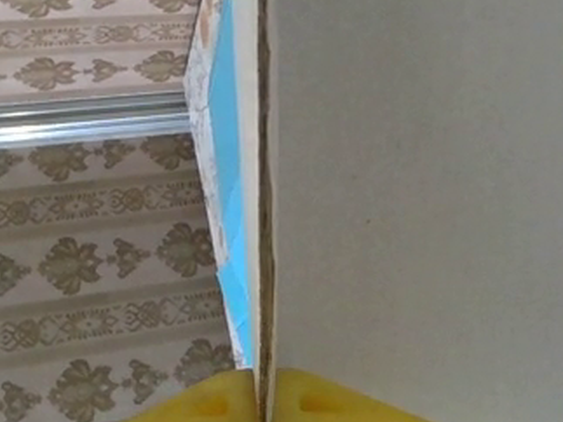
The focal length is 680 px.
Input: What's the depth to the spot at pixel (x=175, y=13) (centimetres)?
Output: 70.3 cm
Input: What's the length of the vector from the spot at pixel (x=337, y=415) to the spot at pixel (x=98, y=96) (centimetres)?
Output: 80.3 cm
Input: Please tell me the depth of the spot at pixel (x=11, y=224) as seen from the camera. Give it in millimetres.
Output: 788 mm
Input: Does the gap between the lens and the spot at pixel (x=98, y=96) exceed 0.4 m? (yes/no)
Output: Yes
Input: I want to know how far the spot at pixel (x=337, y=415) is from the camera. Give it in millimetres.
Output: 79 mm
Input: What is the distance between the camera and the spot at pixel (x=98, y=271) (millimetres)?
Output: 795 mm
